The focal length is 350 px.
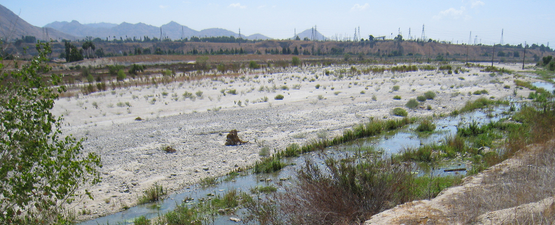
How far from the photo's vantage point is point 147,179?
10.7 m

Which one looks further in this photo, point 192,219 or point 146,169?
point 146,169

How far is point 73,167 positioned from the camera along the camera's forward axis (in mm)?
4565

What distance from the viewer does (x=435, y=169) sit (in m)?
10.1

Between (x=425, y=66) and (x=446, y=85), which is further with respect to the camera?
(x=425, y=66)

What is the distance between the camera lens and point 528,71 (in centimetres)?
5776

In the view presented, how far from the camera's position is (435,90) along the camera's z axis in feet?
98.4

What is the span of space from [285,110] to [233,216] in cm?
1422

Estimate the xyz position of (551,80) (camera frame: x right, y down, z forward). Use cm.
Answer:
(3405, -402, 4134)

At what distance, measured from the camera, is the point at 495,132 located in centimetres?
1410

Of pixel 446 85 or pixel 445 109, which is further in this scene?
pixel 446 85

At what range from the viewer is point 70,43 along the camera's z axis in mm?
75109

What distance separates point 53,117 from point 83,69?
46.3 meters

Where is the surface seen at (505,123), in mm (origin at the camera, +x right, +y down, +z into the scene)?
(10673, 502, 15676)

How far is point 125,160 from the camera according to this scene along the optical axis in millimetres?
12392

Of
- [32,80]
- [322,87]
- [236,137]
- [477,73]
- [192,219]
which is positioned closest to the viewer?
[32,80]

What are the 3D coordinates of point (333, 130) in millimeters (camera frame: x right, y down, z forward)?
(2681, 867, 16444)

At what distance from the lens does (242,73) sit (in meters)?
44.5

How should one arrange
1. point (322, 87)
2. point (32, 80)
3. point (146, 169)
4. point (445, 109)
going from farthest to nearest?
point (322, 87) → point (445, 109) → point (146, 169) → point (32, 80)

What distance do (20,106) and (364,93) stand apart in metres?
26.0

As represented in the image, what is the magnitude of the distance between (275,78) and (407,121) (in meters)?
23.9

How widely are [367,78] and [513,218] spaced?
1442 inches

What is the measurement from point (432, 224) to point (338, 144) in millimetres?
8559
